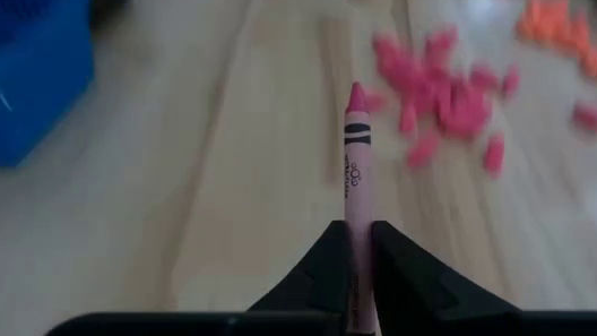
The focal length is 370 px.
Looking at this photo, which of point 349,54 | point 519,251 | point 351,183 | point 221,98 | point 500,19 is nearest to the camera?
point 351,183

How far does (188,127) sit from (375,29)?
193 mm

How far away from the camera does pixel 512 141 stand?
0.799ft

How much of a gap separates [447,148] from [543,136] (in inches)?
3.08

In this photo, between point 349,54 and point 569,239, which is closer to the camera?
point 569,239

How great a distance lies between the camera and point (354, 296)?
0.098m

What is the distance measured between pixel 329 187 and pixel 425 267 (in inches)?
5.50

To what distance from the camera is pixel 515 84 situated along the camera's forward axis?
0.277 metres

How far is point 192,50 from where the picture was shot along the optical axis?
0.293 m

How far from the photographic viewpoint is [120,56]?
0.283 m

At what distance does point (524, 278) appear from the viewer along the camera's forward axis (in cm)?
17.8

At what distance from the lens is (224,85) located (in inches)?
10.51

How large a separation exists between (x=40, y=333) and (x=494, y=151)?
256mm

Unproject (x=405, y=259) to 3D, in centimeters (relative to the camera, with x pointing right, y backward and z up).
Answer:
(2.3, -7.8, -2.0)

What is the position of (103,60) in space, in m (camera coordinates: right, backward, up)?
(-0.142, -0.279, 0.078)

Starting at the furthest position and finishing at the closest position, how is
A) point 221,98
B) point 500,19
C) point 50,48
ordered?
point 500,19 → point 221,98 → point 50,48

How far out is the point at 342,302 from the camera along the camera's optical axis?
0.212 ft

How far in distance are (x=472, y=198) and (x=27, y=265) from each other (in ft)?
0.756

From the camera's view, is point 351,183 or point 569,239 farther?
point 569,239

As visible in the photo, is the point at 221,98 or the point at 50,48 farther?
the point at 221,98

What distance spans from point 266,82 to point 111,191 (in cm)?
12.7

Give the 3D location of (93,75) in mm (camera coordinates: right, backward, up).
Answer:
(-139, -261, 63)

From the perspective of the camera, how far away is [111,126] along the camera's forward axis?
236 millimetres
